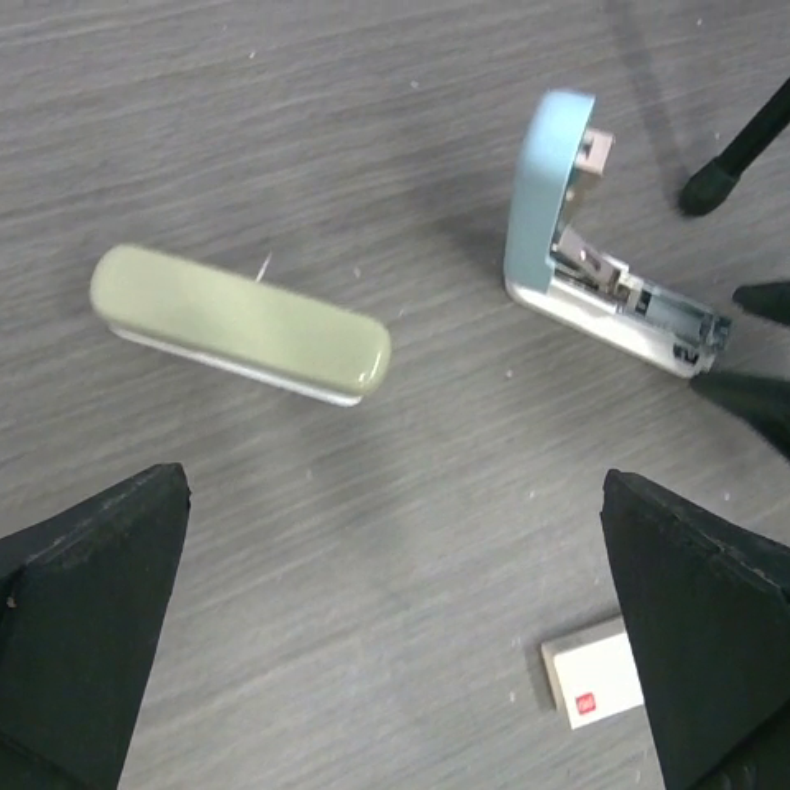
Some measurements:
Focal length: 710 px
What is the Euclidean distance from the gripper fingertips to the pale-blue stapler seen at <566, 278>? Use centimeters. 16.6
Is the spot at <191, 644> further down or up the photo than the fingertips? down
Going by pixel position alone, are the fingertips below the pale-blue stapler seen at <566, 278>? yes
